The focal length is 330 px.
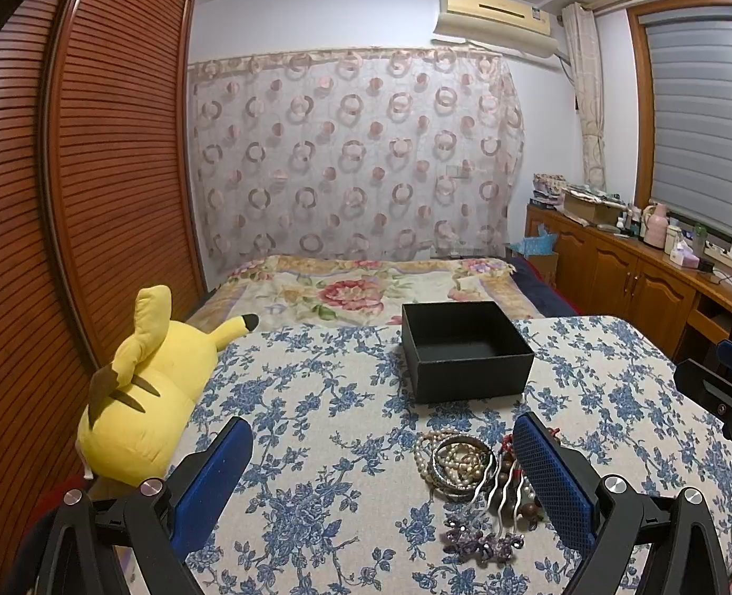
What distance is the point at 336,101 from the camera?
6.060 feet

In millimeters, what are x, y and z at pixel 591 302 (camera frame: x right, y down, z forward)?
(1271, 3, 1523)

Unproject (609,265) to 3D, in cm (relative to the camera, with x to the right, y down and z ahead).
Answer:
(128.1, -20.3, 136.3)

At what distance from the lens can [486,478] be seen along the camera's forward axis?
0.736 feet

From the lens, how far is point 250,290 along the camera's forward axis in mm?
1258

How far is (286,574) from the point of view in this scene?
162 mm

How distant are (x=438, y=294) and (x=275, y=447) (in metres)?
1.053

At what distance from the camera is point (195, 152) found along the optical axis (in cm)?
187.7

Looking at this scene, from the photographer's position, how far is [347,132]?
1.940 m

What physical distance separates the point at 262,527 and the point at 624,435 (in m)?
0.368

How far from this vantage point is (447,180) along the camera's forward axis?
2086mm

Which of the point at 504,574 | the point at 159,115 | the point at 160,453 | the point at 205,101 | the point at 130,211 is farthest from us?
the point at 205,101

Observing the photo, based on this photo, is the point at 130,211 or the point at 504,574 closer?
the point at 504,574

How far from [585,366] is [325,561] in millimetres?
390

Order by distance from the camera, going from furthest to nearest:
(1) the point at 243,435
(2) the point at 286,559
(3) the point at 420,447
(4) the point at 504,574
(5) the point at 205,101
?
(5) the point at 205,101 → (3) the point at 420,447 → (2) the point at 286,559 → (4) the point at 504,574 → (1) the point at 243,435

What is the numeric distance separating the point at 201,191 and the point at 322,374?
84.38 inches

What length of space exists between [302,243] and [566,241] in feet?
5.758

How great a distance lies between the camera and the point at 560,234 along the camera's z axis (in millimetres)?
1796

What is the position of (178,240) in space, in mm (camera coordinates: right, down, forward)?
(-731, -238, 1107)

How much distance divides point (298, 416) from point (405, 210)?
6.626ft

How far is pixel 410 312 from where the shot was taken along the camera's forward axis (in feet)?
1.356

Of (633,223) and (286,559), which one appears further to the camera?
(633,223)
